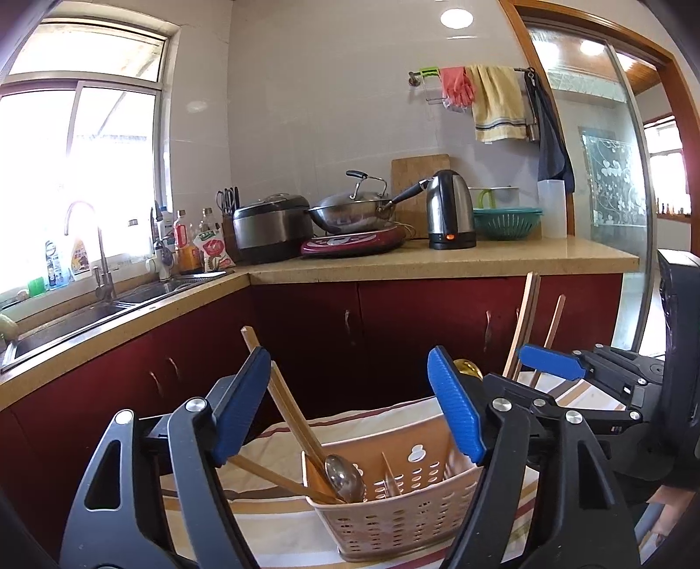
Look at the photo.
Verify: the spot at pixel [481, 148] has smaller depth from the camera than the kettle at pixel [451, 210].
no
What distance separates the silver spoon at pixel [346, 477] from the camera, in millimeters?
It's about 149 mm away.
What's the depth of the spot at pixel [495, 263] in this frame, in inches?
It's 21.4 in away.
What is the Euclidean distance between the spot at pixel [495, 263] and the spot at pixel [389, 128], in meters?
0.863 m
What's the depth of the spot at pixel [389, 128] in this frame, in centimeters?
107.8 cm.
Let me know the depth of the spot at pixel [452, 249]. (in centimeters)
The camera is 73.3 cm from the spot at pixel [452, 249].
